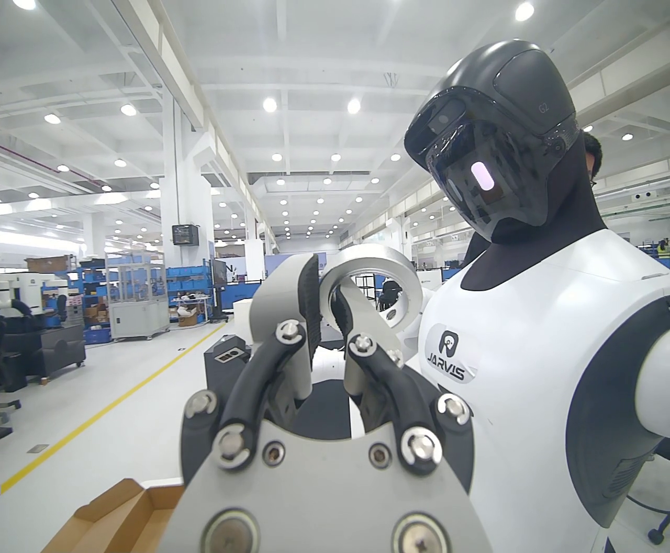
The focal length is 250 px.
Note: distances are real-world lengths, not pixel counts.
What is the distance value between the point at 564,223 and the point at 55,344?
525.0cm

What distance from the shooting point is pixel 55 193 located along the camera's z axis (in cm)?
636.1

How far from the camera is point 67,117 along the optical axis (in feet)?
14.237

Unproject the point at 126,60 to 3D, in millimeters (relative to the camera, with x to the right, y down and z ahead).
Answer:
(-3071, -3377, 3489)

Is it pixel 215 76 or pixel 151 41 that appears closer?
pixel 151 41

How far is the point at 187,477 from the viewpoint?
0.194 ft

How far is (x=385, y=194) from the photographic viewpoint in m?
8.609

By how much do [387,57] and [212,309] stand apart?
726.0 centimetres

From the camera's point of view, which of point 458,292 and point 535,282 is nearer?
point 535,282

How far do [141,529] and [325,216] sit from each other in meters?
8.701

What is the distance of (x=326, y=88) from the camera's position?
15.092 feet

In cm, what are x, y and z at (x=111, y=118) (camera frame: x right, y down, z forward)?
(-438.8, -329.8, 475.8)

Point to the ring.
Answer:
(383, 273)

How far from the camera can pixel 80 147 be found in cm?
533.0

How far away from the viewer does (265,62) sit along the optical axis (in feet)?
13.286

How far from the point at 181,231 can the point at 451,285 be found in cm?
658.0

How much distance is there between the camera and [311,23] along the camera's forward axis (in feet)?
11.345
